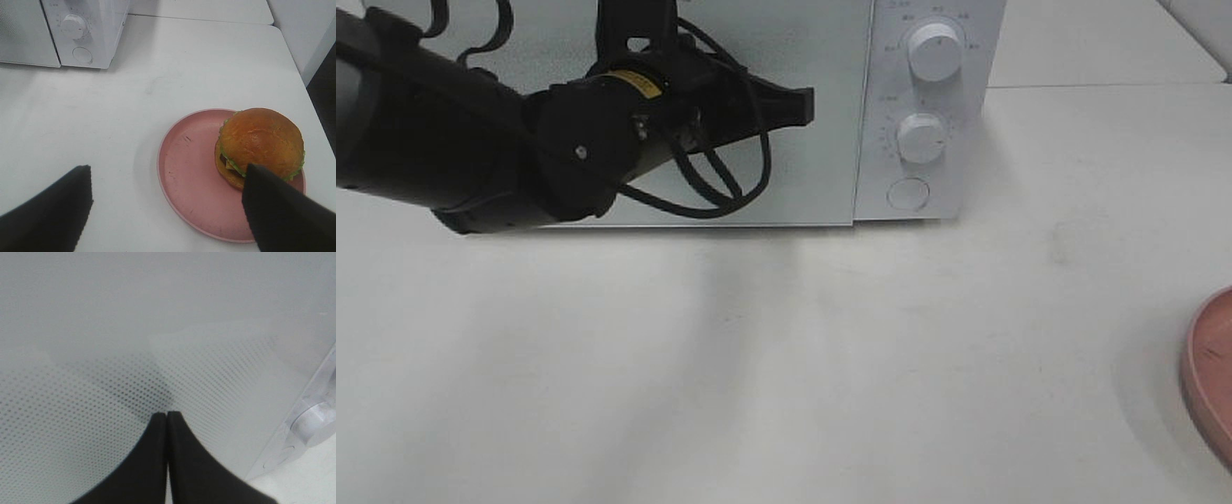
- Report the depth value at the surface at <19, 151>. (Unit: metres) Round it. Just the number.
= 0.40
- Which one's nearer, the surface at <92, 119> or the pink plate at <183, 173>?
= pink plate at <183, 173>
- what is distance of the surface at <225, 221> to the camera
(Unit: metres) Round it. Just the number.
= 0.33
